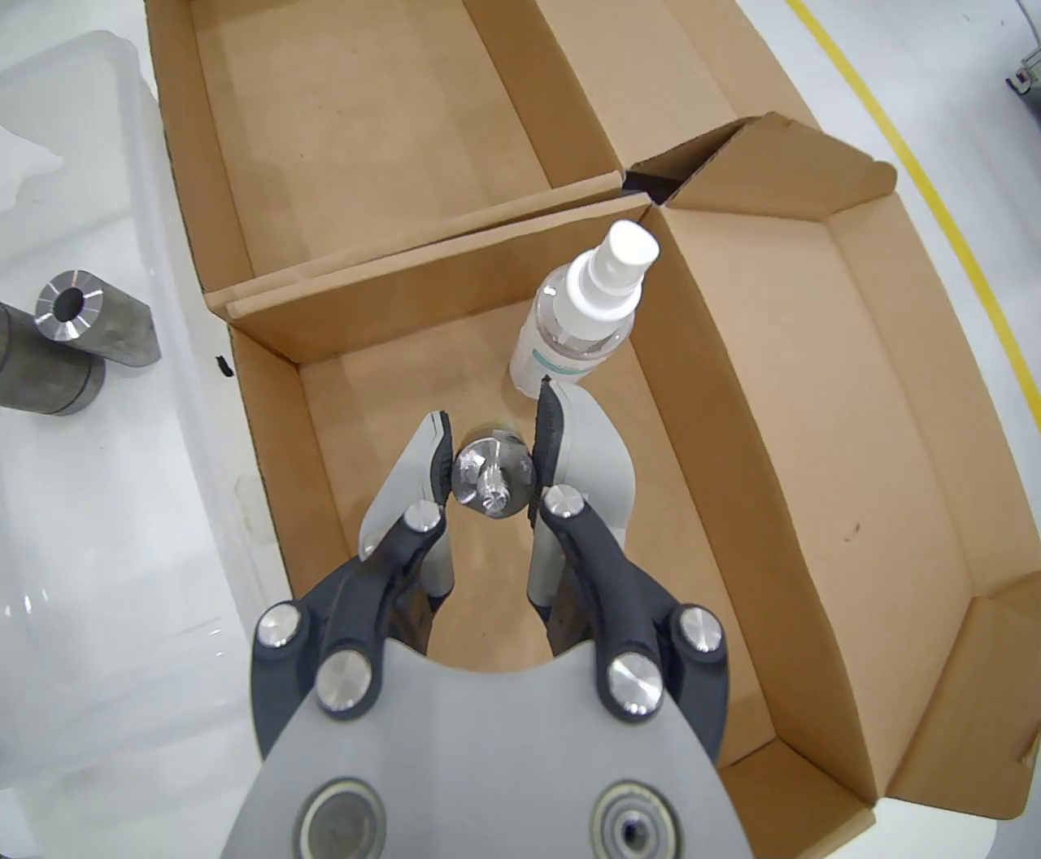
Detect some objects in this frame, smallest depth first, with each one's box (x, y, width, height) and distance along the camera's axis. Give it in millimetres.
white spray bottle: [509, 220, 150, 179], 129 mm
brown cardboard box: [148, 0, 893, 857], 199 mm
brown cardboard box: [146, 0, 476, 300], 254 mm

